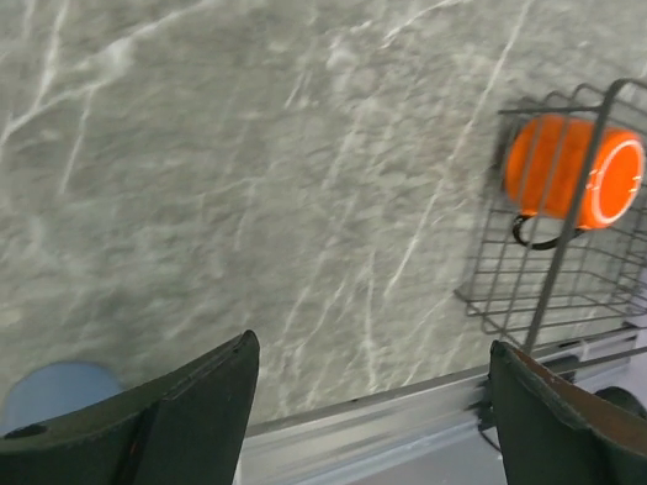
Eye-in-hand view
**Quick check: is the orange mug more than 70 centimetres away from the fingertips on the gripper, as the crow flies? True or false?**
False.

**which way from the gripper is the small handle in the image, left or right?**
Right.

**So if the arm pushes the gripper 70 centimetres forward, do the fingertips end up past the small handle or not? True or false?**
True.

